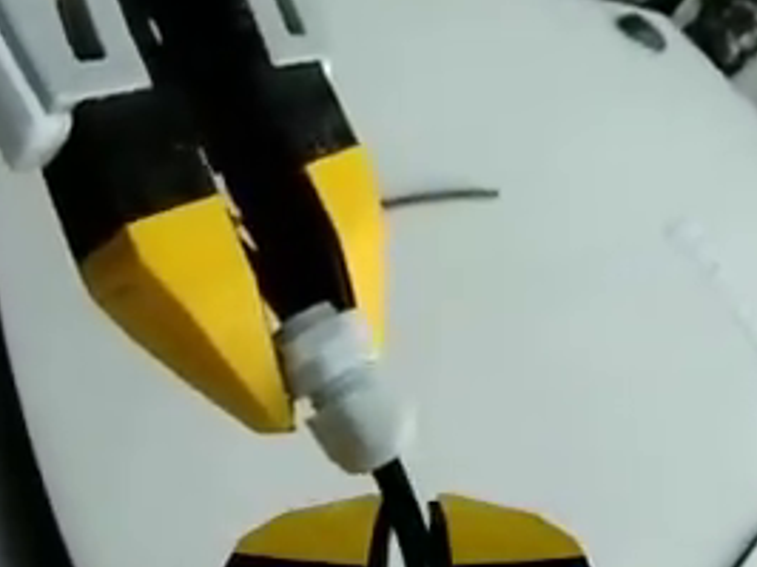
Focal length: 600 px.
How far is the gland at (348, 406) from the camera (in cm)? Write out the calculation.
True span ≈ 3.4 cm
Opposite edges: (303, 311), (378, 468)
Span in the image = √((378 - 303)² + (468 - 311)²) = 174 px
Depth = focal length · true span / span in the image = 600 · 3.4 / 174 = 11.7 cm
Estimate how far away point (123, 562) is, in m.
0.214
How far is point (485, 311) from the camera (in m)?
0.400
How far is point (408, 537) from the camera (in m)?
0.102
